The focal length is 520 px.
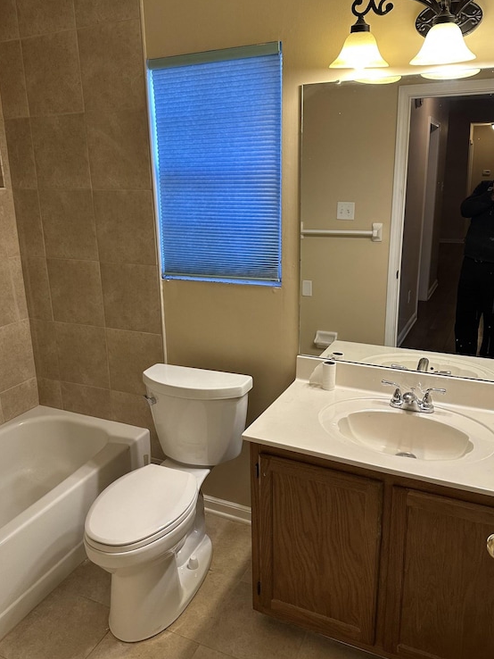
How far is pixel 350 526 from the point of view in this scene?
1.64 metres

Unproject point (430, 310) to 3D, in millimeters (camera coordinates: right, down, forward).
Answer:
(659, -70, 1892)

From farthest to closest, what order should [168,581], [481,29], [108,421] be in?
1. [108,421]
2. [168,581]
3. [481,29]

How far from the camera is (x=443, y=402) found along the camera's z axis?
1911 millimetres

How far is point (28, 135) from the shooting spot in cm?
242

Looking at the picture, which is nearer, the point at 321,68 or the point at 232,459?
the point at 321,68

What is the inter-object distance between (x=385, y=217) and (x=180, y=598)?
1617 mm

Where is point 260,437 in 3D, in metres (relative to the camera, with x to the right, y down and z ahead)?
(0.04, 0.34, 1.69)

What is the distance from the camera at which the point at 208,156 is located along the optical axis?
2104 millimetres

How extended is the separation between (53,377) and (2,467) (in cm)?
50

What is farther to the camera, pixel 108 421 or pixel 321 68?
pixel 108 421

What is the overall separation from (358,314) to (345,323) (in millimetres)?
65

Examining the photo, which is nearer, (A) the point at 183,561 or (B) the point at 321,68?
(B) the point at 321,68

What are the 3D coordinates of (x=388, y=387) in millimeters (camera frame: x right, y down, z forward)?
(532, 219, 1987)

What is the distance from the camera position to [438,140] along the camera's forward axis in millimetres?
1749

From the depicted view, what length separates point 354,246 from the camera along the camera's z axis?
1948 mm

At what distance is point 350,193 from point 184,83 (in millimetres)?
812

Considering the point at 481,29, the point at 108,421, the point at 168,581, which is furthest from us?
the point at 108,421

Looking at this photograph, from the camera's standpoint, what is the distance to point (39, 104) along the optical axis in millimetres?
2349

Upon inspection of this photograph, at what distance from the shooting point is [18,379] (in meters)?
2.72

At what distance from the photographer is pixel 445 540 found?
151cm

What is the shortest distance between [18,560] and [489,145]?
85.8 inches

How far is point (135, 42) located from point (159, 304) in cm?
110
